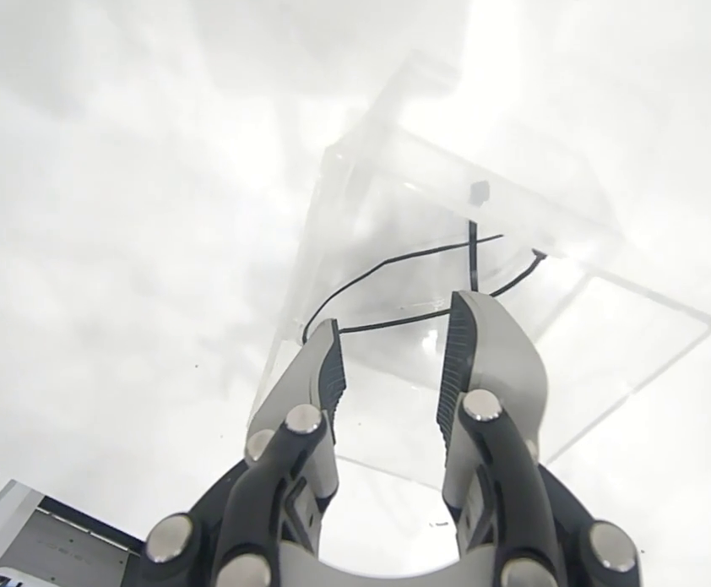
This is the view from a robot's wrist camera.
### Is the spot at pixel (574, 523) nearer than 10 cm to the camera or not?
yes

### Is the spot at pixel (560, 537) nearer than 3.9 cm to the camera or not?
no

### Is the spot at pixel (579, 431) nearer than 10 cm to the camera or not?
no

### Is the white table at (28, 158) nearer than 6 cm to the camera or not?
no

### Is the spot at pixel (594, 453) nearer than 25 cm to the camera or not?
yes

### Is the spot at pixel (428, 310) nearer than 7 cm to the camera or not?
no

